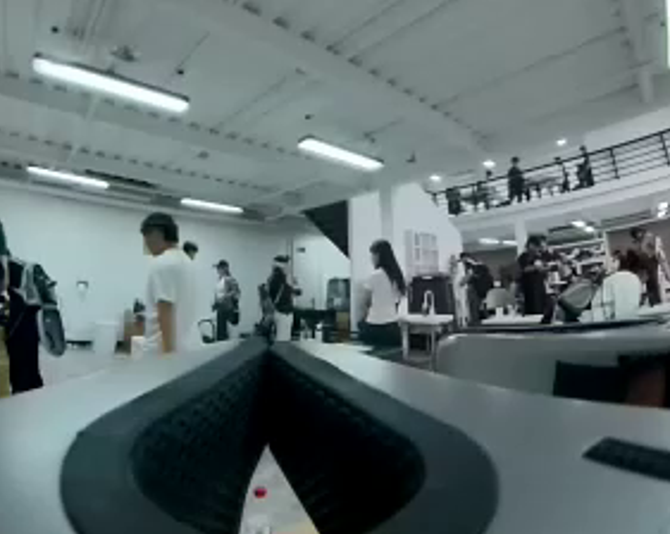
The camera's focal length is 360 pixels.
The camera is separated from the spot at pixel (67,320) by 4.45 meters.
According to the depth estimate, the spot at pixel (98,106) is 2.59 meters from the camera.
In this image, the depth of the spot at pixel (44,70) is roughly 1.58 meters.
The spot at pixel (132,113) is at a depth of 2.84 meters.
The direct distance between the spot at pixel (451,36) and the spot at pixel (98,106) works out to 3.08 meters.
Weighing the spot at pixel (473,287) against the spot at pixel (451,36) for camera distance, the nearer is the spot at pixel (451,36).
